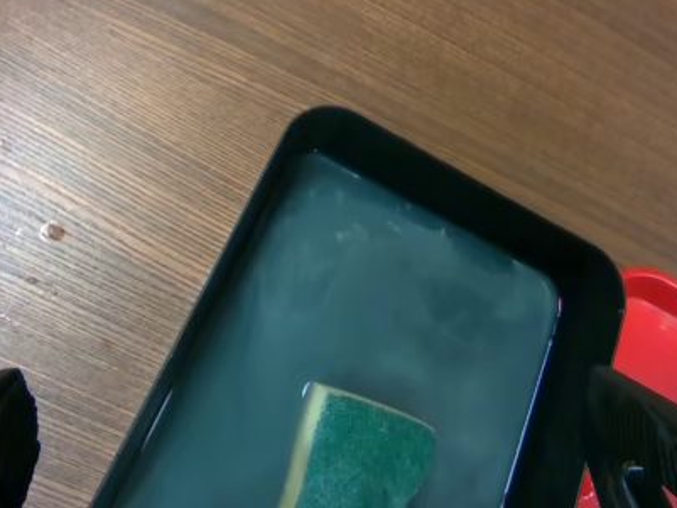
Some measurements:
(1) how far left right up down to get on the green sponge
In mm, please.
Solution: right by 25 millimetres, then down by 121 millimetres
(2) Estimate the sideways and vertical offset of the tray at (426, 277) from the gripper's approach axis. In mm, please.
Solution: right by 62 millimetres, then down by 88 millimetres
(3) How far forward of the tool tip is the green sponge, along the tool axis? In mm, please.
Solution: approximately 91 millimetres
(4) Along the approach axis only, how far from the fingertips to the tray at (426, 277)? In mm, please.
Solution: approximately 169 millimetres
